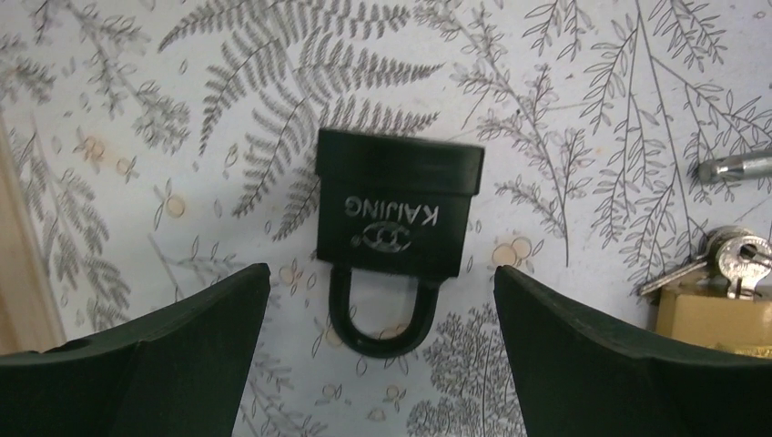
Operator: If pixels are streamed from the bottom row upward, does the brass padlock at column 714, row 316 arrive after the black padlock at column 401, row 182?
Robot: no
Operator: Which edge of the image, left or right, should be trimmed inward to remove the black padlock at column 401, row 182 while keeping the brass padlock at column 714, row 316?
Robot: left
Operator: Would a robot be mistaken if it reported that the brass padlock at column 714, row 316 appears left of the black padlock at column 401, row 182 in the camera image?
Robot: yes
